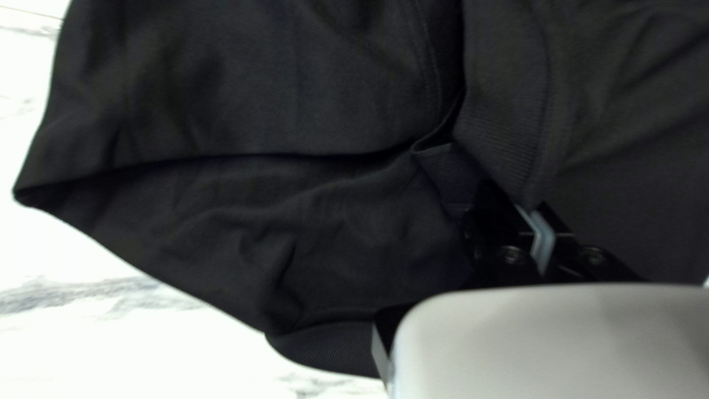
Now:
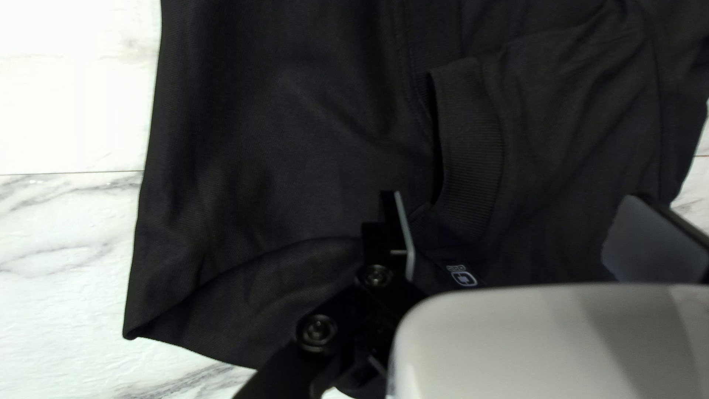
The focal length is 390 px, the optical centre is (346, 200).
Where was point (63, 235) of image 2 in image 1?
out of view
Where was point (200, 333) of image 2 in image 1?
[115, 229]
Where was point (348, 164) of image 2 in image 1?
[307, 58]
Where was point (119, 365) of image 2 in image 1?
[33, 247]
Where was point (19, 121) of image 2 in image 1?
out of view
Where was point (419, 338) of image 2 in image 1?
on the gripper
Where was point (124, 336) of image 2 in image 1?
[15, 196]
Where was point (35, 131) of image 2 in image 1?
out of view
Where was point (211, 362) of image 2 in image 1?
[133, 273]
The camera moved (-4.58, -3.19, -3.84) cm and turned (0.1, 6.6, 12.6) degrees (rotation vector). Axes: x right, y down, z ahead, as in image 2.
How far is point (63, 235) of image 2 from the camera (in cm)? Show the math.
In image 1: out of view, so can't triangulate
Depth by eye ≈ 18.6 cm
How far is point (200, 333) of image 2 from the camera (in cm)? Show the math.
In image 1: (115, 229)
Lens distortion: small
Corrected for the turn = (115, 229) rotated by (-0.1, -6.6, -12.6) degrees = (63, 291)
Disparity in x = 63 - 200 = -137 px
Pixels from centre = 63 - 346 = -283 px
Depth = (focal length · move right - pixels from centre · move ahead) / disparity = (390 · (-4.58) - (-283) · (-3.84)) / (-137) = (-1786.2 - 1086.72) / (-137) = -2872.92 / (-137) = 21.0 cm
